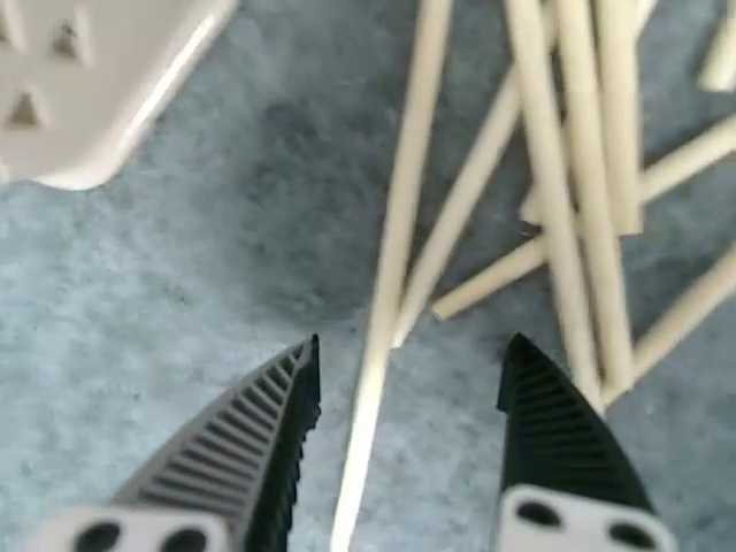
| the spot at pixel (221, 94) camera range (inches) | 4.9 |
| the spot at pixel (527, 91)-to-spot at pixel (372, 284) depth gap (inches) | 1.1 |
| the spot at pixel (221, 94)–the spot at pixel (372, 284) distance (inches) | 2.4 |
